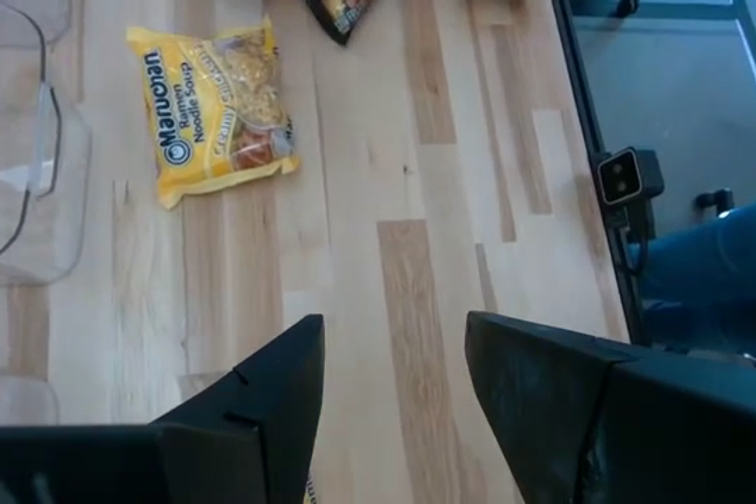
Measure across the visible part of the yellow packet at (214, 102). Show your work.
True span ≈ 12.1 cm
Edges: (202, 40), (230, 186)
Span in the image = sqrt((230 - 202)^2 + (186 - 40)^2) = 149 px
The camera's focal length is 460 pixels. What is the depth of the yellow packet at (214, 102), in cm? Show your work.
Depth = focal length * true span / span in the image = 460 * 12.1 / 149 = 37.4 cm
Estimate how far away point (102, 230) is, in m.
0.362
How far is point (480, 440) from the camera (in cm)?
37.7
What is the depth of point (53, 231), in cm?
35.5
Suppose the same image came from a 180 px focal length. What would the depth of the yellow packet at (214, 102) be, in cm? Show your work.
Depth = focal length * true span / span in the image = 180 * 12.1 / 149 = 14.6 cm
